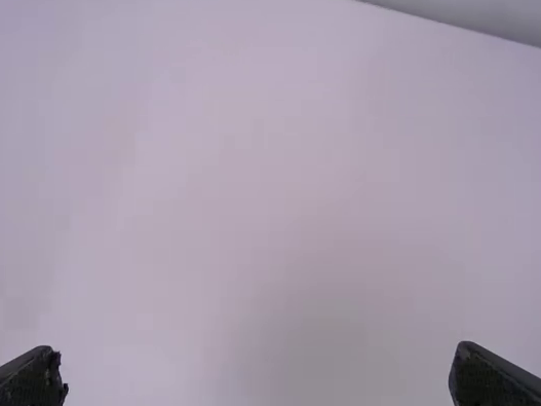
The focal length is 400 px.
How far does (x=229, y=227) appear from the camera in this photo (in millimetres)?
277

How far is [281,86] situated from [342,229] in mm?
118

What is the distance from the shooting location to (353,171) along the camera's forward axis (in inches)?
11.35

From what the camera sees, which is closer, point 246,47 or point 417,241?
point 417,241

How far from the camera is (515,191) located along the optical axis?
283 millimetres

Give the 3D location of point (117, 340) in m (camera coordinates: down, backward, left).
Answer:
(0.090, -0.255, 0.100)

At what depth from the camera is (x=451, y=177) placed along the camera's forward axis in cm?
28.6

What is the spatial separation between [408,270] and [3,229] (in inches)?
11.14

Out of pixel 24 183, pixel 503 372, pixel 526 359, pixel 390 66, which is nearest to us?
pixel 503 372

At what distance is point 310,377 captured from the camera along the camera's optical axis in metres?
0.248

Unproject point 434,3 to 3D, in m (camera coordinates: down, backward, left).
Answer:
(-0.159, -0.333, -0.131)

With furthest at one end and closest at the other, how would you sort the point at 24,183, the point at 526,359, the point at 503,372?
1. the point at 24,183
2. the point at 526,359
3. the point at 503,372

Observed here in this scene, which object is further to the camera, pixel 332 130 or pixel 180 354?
pixel 332 130

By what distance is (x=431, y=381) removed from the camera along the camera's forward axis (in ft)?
0.811

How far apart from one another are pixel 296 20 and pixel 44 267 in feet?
0.872

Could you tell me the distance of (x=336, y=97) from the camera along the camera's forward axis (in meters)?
0.306

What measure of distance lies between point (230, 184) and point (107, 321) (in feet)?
0.407

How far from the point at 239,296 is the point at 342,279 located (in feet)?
0.225

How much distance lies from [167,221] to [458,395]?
0.221m

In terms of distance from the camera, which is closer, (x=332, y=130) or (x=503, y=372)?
(x=503, y=372)

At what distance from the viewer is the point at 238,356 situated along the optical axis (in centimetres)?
25.2

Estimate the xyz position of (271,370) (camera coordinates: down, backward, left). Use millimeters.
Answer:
(106, -250, -1)

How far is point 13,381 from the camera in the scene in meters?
0.074
